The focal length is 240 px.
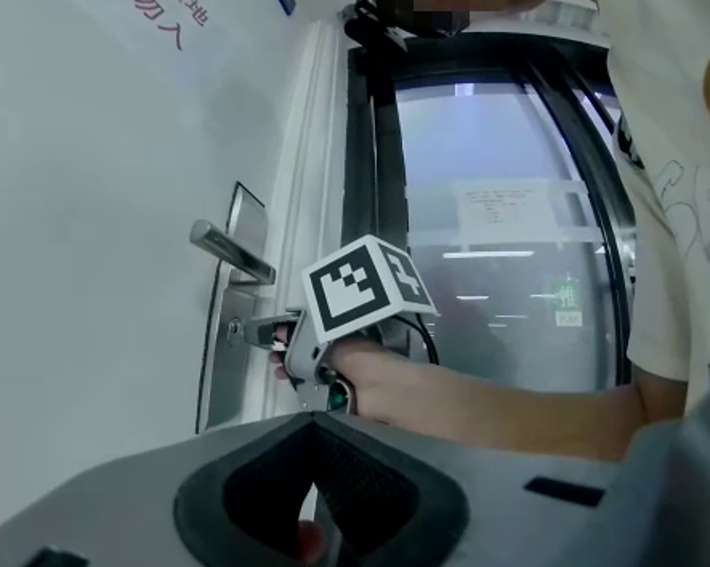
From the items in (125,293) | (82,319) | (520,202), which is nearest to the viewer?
(82,319)

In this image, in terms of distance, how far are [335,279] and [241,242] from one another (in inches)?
6.81

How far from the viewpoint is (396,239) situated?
68.2 cm

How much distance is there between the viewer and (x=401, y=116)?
78.3 centimetres

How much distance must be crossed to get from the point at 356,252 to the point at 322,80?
543mm

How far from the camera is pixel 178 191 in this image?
0.200m

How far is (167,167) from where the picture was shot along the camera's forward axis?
0.603ft

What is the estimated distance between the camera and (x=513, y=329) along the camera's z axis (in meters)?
0.587

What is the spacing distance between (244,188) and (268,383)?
270 mm

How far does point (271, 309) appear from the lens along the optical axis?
31.7 cm

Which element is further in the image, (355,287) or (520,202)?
(520,202)

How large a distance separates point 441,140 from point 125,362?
93.5cm

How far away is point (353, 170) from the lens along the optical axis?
0.672 m

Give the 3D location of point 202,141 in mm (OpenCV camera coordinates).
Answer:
(-167, -170, 224)

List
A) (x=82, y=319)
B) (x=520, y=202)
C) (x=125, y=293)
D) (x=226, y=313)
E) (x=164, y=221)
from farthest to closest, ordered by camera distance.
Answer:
(x=520, y=202), (x=226, y=313), (x=164, y=221), (x=125, y=293), (x=82, y=319)

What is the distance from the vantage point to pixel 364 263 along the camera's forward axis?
0.574 feet

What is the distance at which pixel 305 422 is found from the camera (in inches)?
3.56

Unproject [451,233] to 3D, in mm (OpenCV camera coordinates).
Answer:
(268, -140, 668)

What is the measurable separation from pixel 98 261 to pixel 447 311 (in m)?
0.671

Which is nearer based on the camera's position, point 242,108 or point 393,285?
point 393,285

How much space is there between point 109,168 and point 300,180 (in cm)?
28.8

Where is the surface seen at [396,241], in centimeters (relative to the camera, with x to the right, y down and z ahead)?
(11.7, -11.8, 68.2)

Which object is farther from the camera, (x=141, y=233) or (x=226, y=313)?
(x=226, y=313)
